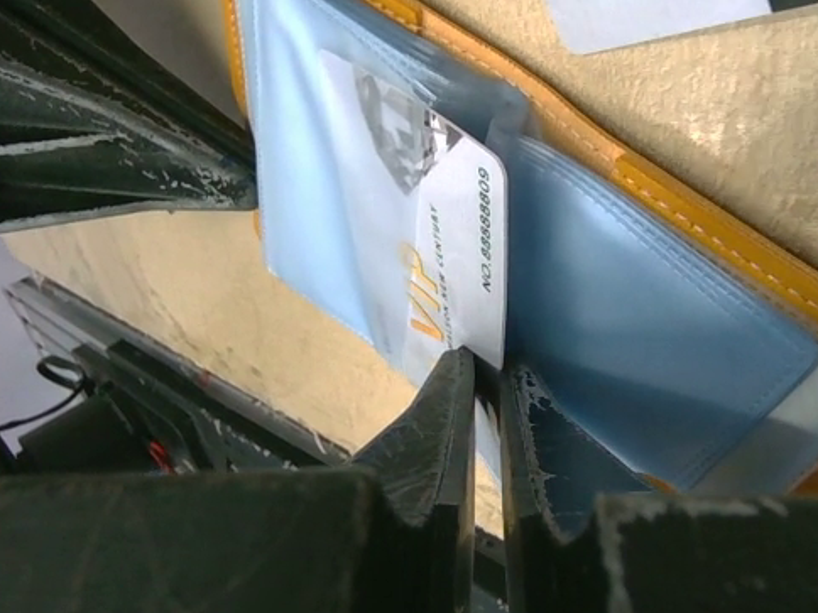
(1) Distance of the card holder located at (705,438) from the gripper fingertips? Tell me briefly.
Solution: Estimated at 4.8 cm.
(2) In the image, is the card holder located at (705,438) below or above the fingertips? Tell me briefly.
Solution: The card holder located at (705,438) appears below the fingertips in the image.
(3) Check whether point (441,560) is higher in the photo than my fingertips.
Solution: No.
